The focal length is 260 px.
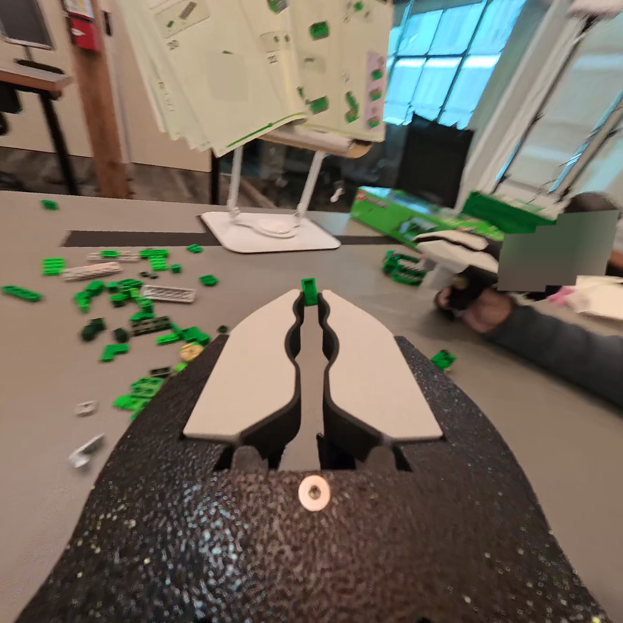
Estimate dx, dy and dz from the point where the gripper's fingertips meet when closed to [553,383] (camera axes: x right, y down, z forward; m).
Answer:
(0.292, 0.096, 0.172)

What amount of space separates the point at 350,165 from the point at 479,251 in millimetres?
3742

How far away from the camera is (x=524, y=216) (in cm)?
61.4

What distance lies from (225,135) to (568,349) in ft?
1.561

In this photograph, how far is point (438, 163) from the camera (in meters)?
1.399

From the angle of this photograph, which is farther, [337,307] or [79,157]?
[79,157]

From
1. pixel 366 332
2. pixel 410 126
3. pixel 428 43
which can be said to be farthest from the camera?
pixel 428 43

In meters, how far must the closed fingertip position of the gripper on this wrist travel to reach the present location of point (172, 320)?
0.175

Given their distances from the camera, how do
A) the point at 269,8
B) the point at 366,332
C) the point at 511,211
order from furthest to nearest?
the point at 511,211 → the point at 269,8 → the point at 366,332

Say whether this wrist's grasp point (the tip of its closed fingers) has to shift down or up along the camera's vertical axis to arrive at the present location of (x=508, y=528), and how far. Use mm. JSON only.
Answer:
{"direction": "down", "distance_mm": 49}

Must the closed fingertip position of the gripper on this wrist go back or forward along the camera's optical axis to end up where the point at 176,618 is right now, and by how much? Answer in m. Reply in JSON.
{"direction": "back", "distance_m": 0.107}

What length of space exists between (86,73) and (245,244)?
7.123ft

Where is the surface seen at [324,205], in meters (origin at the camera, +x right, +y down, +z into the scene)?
(0.172, -1.355, 3.344)

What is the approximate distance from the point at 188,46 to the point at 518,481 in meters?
0.430

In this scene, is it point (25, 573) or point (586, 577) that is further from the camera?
point (586, 577)

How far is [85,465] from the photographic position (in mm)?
147

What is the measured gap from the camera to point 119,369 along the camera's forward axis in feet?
0.656

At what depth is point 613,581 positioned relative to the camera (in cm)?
16.2

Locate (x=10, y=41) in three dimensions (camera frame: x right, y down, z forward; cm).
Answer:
(-179.9, -161.7, 156.2)

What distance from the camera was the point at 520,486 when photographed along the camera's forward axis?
0.178ft

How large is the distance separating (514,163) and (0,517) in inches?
198.12

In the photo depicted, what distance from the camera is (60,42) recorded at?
7.160 ft

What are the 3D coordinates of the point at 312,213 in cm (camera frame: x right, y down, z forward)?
(0.4, -24.3, 65.0)

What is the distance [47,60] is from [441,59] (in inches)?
194.59

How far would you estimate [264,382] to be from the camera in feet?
0.253

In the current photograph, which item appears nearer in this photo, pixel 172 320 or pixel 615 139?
pixel 172 320

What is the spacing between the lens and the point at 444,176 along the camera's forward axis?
1.438 m
